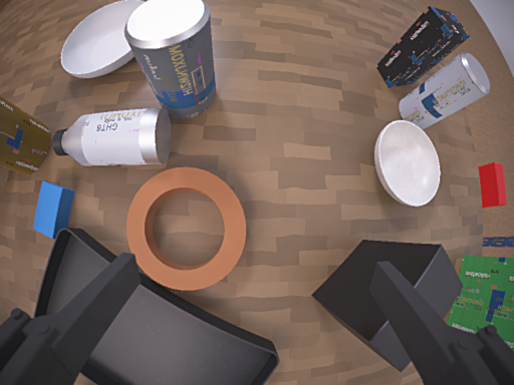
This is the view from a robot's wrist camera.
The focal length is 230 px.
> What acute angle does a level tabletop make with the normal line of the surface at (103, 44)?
about 89°
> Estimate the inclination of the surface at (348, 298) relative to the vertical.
about 0°
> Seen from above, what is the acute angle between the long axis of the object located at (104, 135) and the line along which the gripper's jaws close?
about 2°
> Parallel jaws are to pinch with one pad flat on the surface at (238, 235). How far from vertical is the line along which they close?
about 0°
